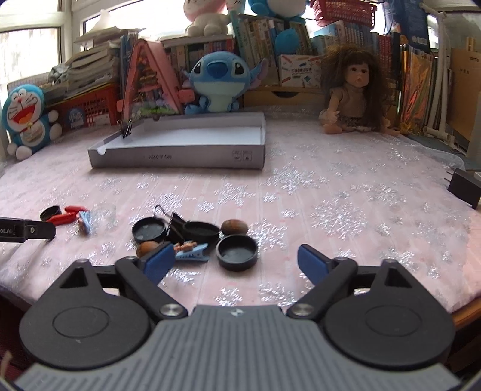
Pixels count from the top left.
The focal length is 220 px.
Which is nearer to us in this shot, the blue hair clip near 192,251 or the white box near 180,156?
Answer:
blue hair clip
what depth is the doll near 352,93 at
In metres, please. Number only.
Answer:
0.46
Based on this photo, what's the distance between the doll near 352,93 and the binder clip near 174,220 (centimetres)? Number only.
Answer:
51
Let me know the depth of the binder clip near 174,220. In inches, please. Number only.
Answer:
8
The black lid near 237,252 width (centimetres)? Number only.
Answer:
3
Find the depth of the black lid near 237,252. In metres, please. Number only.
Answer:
0.18
